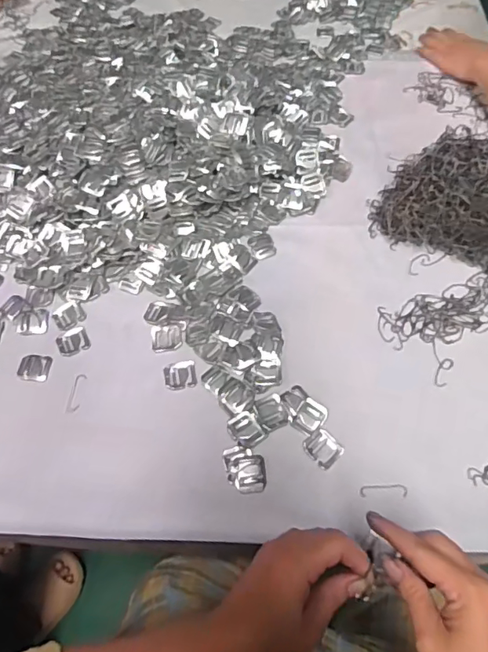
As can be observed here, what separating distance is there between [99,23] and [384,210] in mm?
656

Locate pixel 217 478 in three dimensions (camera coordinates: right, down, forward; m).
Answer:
(-0.027, 0.150, 0.496)

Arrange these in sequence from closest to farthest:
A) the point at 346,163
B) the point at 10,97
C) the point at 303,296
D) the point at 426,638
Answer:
the point at 426,638
the point at 303,296
the point at 346,163
the point at 10,97

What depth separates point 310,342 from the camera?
1.855ft

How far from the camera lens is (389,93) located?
771mm

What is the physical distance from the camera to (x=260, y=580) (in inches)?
13.86

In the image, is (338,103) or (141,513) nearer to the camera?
(141,513)

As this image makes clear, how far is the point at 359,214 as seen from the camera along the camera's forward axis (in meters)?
0.657

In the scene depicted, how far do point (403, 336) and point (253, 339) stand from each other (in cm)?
17.2

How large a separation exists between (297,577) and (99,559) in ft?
3.099

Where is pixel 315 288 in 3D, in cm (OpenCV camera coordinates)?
(8.6, -4.6, 60.2)

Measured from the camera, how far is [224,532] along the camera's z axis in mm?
479

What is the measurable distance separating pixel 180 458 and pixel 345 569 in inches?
8.05

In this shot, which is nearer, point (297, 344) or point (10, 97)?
point (297, 344)

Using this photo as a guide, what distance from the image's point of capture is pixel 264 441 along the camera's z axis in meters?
0.508

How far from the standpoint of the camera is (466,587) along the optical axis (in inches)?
12.40

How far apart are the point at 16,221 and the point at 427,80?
2.207ft

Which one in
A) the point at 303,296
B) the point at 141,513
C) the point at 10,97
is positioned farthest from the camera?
the point at 10,97

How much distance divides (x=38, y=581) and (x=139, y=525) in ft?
2.637

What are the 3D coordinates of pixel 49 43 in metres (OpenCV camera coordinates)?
(-0.352, -0.511, 0.859)

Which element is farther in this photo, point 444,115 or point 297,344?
point 444,115

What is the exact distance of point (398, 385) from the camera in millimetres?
540

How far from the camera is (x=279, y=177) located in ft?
2.198
